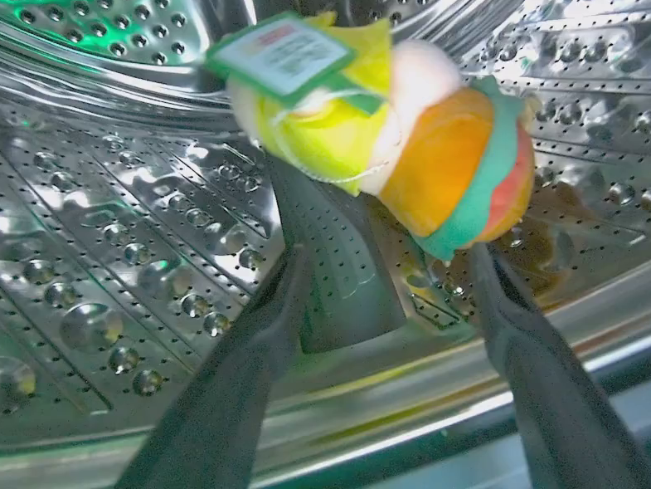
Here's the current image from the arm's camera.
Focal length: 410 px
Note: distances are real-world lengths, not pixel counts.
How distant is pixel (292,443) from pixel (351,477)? 2.0 cm.
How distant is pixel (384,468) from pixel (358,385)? 2.6 cm.
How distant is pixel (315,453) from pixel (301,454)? 0.4 cm.
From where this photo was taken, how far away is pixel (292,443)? 12.6 cm.
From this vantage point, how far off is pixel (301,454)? 12.4 cm.
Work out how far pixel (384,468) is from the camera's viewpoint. 11.8 cm.
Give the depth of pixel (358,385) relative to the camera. 13.4 cm.
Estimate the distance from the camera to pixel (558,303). 13.1 cm.
